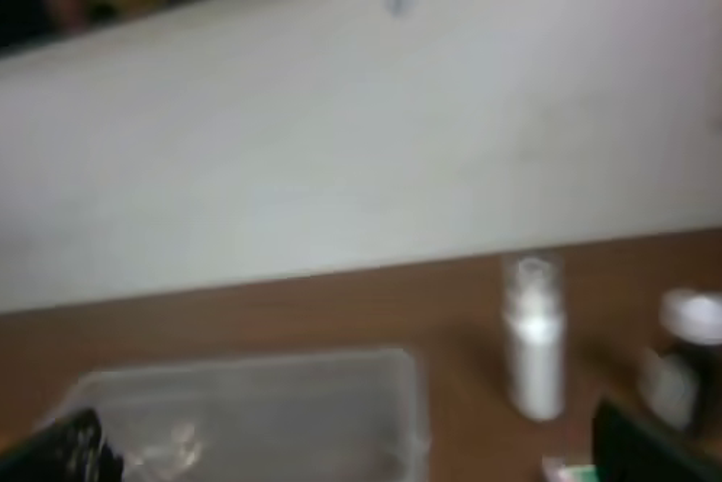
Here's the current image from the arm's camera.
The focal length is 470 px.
[request] How far do I shift left or right to line up with the white bottle at [535, 349]?
(A) 6 in to the left
(B) 6 in to the right
[reply] B
[request] my fingertips and the dark white-capped bottle at [690, 369]: how far apart?
(A) 14 in
(B) 8 in
[reply] A
[request] how far ahead of the gripper tips is the white bottle at [535, 349] along its axis
(A) 1 in
(B) 2 in
(C) 9 in
(D) 5 in
[reply] C
